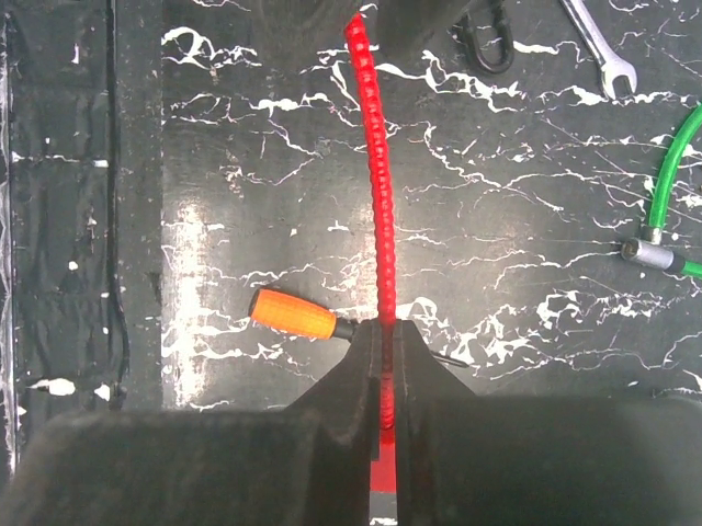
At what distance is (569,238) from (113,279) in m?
0.372

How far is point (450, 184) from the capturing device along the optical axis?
1.273 feet

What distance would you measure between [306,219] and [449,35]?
0.189 metres

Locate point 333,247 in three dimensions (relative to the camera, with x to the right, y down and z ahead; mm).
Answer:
(-12, -12, 382)

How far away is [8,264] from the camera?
35.9cm

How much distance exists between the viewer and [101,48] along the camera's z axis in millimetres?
360

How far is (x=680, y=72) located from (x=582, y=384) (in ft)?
0.975

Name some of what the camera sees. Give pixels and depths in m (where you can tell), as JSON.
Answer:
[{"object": "red bumpy cable lock", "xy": [377, 219]}, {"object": "black marbled bench", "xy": [261, 197], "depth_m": 0.374}]

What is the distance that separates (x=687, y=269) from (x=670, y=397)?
0.410 feet

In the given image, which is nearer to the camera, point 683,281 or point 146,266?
point 146,266

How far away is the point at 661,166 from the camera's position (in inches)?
16.00

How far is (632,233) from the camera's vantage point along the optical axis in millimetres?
409

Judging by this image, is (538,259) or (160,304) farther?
(538,259)

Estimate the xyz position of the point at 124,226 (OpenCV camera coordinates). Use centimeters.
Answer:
(-16.6, -2.7, 36.9)

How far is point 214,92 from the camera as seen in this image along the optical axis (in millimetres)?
366

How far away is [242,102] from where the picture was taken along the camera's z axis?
0.368 meters

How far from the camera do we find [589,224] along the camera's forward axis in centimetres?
40.3
